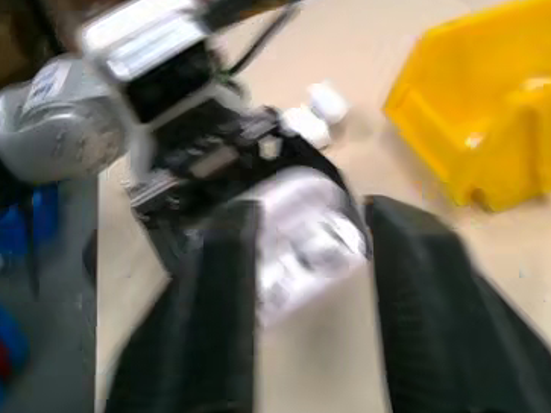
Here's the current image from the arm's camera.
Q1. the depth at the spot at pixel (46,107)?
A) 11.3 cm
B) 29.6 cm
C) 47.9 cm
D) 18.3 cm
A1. B)

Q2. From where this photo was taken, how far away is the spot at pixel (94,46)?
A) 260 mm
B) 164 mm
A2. A)

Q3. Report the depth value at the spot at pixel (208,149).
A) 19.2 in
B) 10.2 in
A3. B)

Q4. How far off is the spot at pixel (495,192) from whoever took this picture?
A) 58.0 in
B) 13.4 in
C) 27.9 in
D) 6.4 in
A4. B)

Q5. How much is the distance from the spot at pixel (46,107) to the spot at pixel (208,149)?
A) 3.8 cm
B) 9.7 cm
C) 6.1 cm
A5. B)

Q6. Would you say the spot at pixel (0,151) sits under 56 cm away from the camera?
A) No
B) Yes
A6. B)

